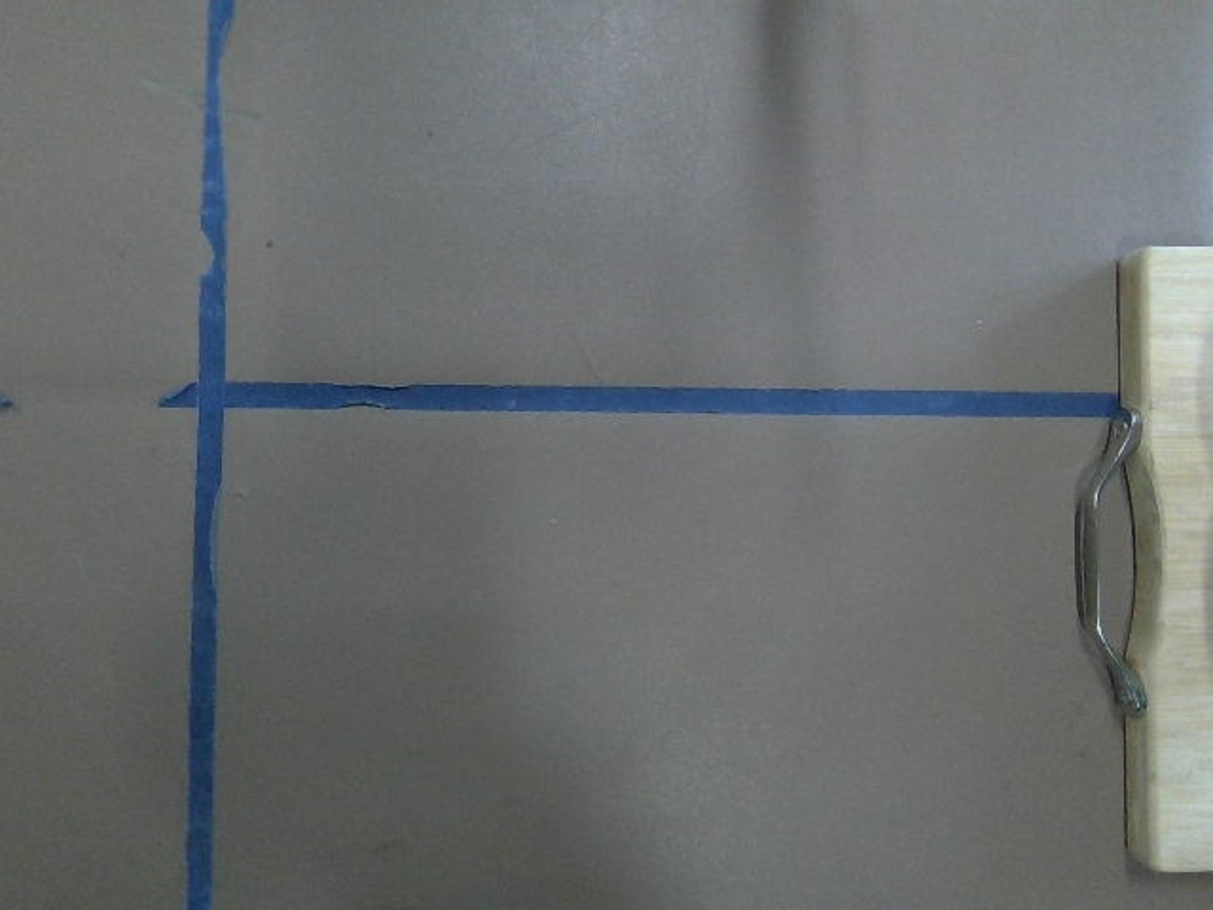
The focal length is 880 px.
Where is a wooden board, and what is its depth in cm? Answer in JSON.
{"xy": [1164, 279], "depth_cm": 33.5}
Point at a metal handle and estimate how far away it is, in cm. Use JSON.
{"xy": [1126, 425], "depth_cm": 33.9}
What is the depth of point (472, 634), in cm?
33.4
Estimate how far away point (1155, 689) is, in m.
0.333
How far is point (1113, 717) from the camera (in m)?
0.346
